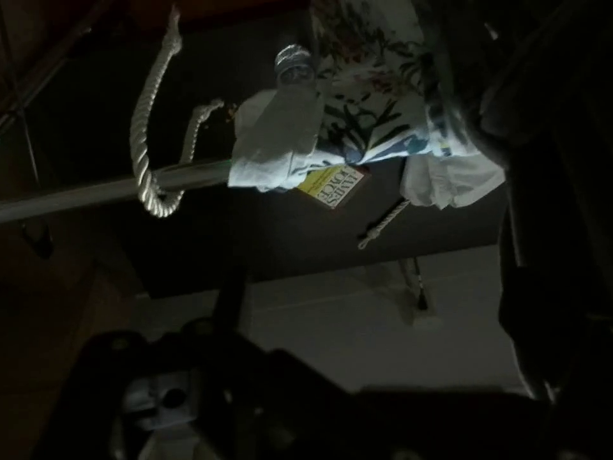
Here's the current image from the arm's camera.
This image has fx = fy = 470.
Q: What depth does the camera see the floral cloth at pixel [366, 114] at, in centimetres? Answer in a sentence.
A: The range from the camera to the floral cloth at pixel [366, 114] is 38.6 centimetres.
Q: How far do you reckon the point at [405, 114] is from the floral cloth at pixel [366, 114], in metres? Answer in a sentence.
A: Between the point at [405, 114] and the floral cloth at pixel [366, 114], the distance is 0.032 metres.
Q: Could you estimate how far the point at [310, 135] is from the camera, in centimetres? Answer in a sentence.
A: The camera is separated from the point at [310, 135] by 36.9 centimetres.
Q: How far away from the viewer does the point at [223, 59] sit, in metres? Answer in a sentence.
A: The distance between the lens and the point at [223, 59] is 0.723 metres.
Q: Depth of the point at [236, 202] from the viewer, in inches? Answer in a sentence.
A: The point at [236, 202] has a depth from the camera of 35.8 inches.
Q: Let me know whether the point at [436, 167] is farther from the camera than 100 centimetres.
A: No
